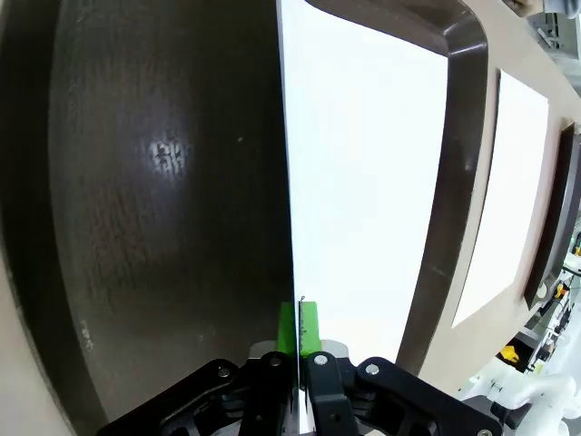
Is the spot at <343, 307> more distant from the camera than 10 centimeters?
Yes.
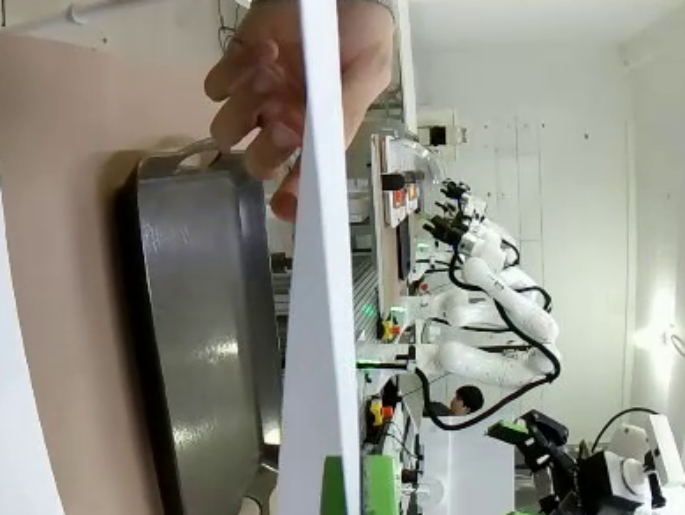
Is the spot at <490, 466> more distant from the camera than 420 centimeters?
No.
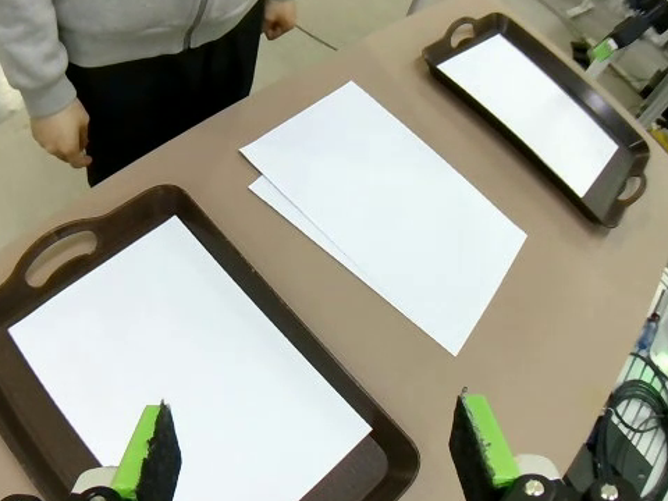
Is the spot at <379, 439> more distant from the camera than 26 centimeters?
Yes.
